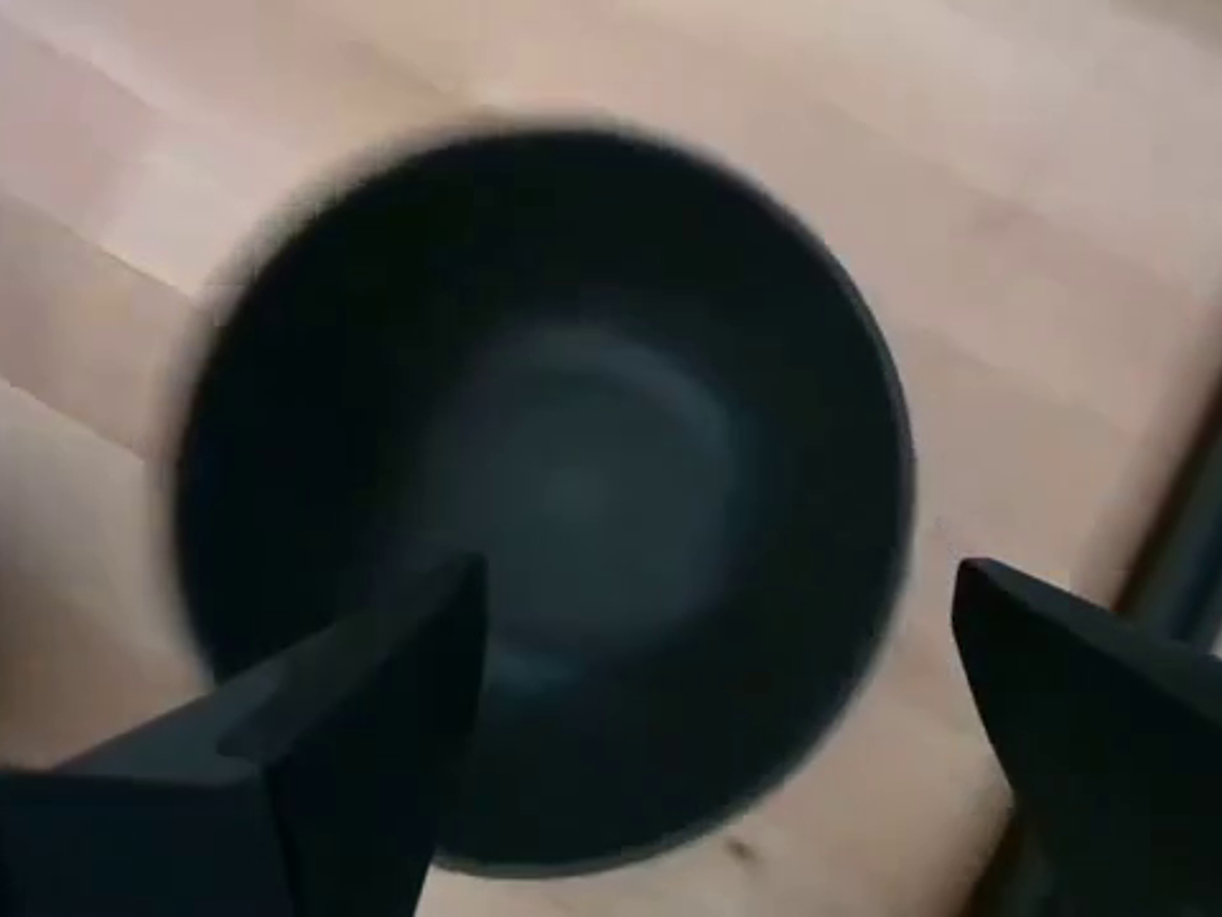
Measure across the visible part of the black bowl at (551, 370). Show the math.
Physical size ≈ 15.8 cm
Edges: (273, 257), (835, 715)
Apparent size = √((835 − 273)² + (715 − 257)²) = 725 px
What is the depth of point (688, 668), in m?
0.223
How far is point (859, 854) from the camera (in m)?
0.223
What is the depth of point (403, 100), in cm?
25.3
